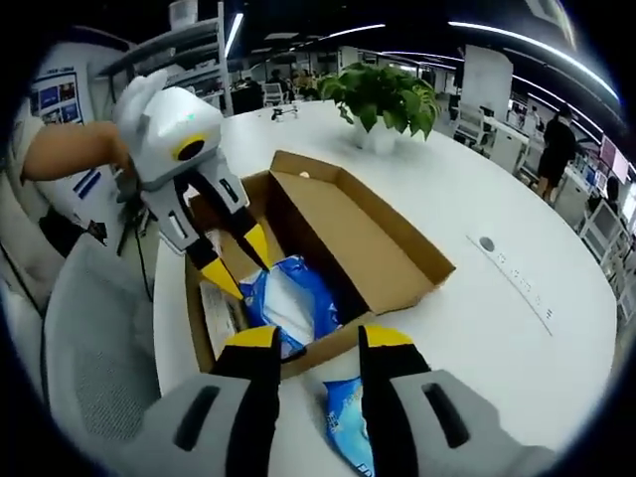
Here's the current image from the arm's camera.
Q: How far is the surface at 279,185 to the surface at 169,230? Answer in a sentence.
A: Measured point to point, the surface at 279,185 and the surface at 169,230 are 19.9 cm apart.
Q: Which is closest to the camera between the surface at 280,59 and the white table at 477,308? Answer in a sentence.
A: Looking at the surface at 280,59 and the white table at 477,308, the camera sits closer to the white table at 477,308.
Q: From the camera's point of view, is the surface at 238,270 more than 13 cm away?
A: yes
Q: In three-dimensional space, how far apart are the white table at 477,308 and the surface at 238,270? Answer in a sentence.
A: The Euclidean distance from the white table at 477,308 to the surface at 238,270 measures 36.8 cm.
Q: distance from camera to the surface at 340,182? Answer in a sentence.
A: Seen from the camera, the surface at 340,182 lies at a depth of 42.3 cm.
